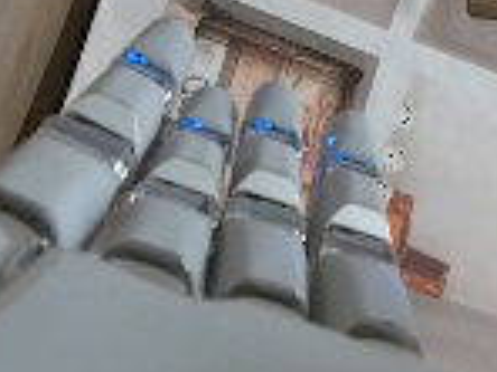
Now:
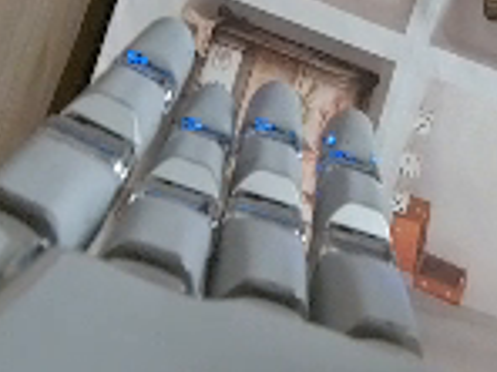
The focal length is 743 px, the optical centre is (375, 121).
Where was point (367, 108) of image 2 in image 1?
[353, 104]
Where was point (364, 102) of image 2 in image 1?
[348, 97]
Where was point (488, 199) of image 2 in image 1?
[470, 194]
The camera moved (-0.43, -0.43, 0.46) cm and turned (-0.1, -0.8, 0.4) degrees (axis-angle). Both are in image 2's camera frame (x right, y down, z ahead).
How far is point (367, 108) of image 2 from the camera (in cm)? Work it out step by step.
Match in image 1: (353, 104)
Lens distortion: small
Corrected for the turn = (353, 104) rotated by (0.1, 0.8, -0.4) degrees = (363, 103)
Disparity in y = 103 − 108 = -5 px, too small to triangulate
Depth by eye ≈ 49.4 cm
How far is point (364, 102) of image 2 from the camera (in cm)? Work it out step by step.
Match in image 1: (348, 97)
Lens distortion: small
Corrected for the turn = (348, 97) rotated by (0.1, 0.8, -0.4) degrees = (358, 96)
Disparity in x = 358 − 364 = -6 px, too small to triangulate
Depth by eye ≈ 49.3 cm
